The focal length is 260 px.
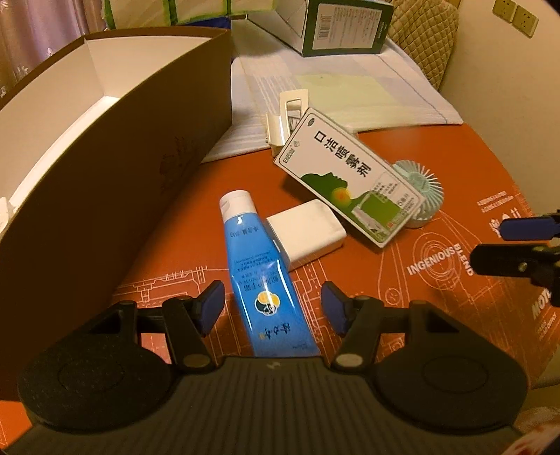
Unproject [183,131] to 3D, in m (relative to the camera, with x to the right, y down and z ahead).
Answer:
(-0.075, -0.075, 0.197)

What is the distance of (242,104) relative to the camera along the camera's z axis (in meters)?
0.300

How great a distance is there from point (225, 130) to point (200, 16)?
19.1 centimetres

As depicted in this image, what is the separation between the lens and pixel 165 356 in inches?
6.21

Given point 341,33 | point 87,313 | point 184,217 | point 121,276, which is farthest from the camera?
point 341,33

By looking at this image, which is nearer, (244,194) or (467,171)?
(244,194)

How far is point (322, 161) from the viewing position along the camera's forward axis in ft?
0.633

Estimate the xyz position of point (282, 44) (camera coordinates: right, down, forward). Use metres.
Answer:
(0.016, -0.337, 0.413)

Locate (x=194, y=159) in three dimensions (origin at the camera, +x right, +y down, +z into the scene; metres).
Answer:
(-0.076, -0.060, 0.235)

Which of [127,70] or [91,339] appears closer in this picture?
[91,339]

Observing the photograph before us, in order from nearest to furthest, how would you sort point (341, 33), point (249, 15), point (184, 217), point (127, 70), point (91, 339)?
1. point (91, 339)
2. point (184, 217)
3. point (127, 70)
4. point (341, 33)
5. point (249, 15)

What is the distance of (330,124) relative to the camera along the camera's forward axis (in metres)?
0.182

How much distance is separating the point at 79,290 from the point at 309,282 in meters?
0.171

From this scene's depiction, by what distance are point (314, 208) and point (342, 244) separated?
42mm

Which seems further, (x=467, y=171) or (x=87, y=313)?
(x=467, y=171)

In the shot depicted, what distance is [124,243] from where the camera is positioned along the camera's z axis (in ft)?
0.577

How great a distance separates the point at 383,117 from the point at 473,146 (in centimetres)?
17.4

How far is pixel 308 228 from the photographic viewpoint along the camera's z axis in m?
0.193

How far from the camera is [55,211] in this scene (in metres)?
0.102

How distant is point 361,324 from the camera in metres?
0.079

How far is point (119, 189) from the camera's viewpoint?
0.495ft

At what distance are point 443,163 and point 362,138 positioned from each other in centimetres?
11.7

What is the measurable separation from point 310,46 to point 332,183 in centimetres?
33.0
